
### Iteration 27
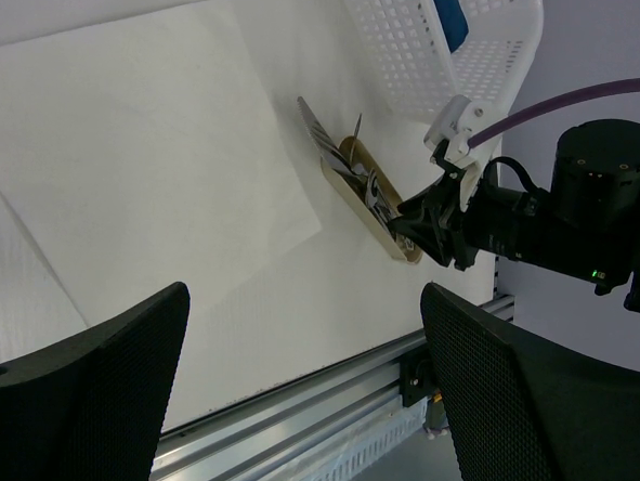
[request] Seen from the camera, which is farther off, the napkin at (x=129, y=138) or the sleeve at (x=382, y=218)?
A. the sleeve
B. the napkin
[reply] A.
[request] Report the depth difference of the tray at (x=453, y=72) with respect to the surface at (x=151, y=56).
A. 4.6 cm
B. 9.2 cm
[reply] B.
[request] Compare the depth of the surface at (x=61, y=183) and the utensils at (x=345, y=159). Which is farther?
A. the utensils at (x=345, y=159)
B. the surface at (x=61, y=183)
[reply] A.

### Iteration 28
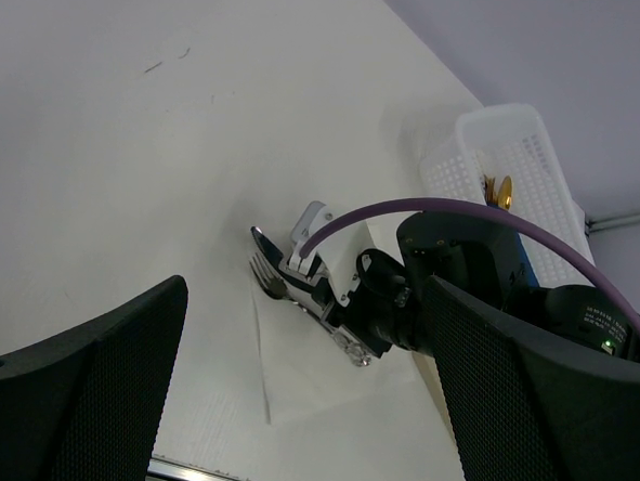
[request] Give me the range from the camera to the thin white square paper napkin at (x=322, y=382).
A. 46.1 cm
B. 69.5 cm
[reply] A.

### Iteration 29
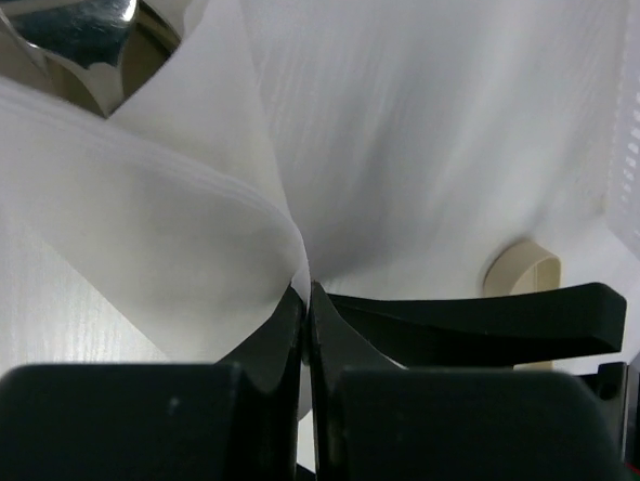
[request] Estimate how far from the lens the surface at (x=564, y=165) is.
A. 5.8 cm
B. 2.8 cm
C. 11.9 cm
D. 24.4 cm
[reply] D.
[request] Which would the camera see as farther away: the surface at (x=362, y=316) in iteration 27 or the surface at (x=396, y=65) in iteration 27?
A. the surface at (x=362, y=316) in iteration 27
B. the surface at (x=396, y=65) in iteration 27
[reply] A.
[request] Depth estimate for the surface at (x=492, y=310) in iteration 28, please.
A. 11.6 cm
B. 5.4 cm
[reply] A.

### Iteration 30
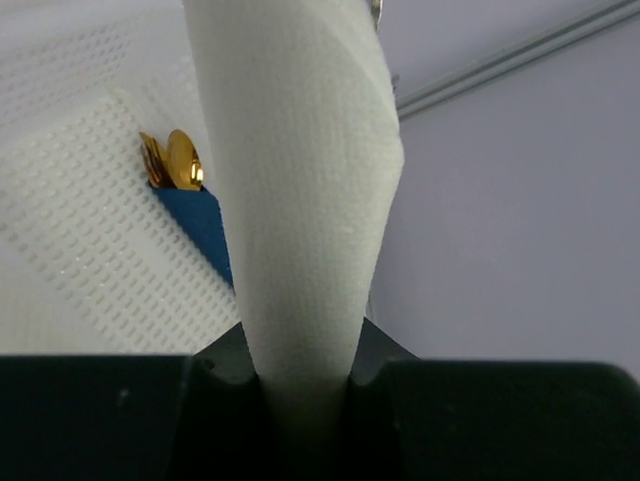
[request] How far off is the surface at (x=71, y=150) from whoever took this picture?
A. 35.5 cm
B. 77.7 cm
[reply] A.
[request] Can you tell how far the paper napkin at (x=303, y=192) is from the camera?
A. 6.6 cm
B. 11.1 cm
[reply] A.
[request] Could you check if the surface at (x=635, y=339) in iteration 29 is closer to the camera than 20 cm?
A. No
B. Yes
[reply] A.
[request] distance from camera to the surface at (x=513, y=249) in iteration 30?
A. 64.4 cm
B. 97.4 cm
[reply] A.
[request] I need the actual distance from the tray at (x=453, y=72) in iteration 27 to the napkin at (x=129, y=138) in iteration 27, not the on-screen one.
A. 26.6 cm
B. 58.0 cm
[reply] A.
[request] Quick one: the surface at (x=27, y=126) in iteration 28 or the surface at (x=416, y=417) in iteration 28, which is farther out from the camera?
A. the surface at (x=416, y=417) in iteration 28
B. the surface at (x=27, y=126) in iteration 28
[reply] A.
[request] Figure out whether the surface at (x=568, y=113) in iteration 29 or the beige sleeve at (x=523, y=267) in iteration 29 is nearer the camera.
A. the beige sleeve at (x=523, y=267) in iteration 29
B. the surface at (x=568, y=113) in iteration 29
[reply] B.
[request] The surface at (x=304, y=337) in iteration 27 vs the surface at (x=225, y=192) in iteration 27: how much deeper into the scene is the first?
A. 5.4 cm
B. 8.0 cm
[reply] B.
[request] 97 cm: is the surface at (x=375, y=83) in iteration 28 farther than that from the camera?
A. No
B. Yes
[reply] A.
